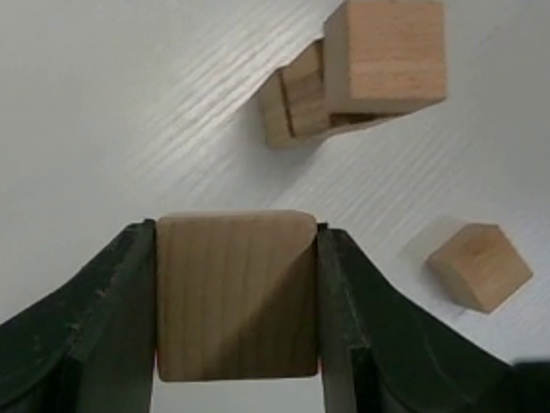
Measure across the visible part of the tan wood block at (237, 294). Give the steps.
Real span ~ 3.0 cm
Endpoints: (237, 214), (237, 379)
Apparent span = 379 - 214 = 165 px
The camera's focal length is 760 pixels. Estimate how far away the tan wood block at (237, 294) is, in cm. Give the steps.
Depth = focal length * real span / apparent span = 760 * 3.0 / 165 = 13.8 cm
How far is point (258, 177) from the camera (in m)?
0.357
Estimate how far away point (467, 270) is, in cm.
34.1
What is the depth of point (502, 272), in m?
0.342
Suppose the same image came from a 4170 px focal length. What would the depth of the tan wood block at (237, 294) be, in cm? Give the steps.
Depth = focal length * real span / apparent span = 4170 * 3.0 / 165 = 75.8 cm
